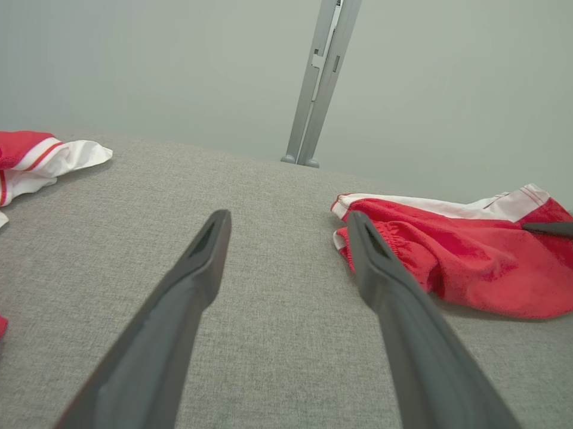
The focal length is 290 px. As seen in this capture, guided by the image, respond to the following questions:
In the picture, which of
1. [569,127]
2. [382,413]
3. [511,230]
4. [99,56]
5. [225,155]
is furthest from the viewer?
[569,127]

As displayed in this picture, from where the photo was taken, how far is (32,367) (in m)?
0.160

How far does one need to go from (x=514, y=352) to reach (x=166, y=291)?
0.294 metres

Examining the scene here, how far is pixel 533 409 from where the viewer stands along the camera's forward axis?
0.684 feet

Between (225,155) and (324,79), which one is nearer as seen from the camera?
(225,155)

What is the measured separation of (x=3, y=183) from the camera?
0.790 feet

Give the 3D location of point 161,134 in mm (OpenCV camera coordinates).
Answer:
(-316, -203, 722)

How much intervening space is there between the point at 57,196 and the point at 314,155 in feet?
2.036

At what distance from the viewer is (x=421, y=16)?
612mm

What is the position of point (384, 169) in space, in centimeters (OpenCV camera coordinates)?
(27.9, -13.0, 83.3)

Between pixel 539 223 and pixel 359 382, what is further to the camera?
pixel 539 223

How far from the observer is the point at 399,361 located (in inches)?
2.64

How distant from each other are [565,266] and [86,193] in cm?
50.7

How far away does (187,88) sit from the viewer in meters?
0.665

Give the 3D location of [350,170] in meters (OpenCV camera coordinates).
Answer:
(0.181, -0.125, 0.826)

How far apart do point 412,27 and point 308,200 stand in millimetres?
540

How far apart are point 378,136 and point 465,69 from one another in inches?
9.78

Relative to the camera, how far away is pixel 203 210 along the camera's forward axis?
0.296 m

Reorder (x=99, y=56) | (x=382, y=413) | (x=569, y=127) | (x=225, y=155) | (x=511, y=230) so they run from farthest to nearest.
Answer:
(x=569, y=127), (x=99, y=56), (x=225, y=155), (x=511, y=230), (x=382, y=413)

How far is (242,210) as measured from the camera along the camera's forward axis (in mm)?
309

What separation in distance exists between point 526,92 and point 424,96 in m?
0.274

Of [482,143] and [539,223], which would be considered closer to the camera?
[539,223]

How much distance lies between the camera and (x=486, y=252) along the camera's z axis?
0.263m
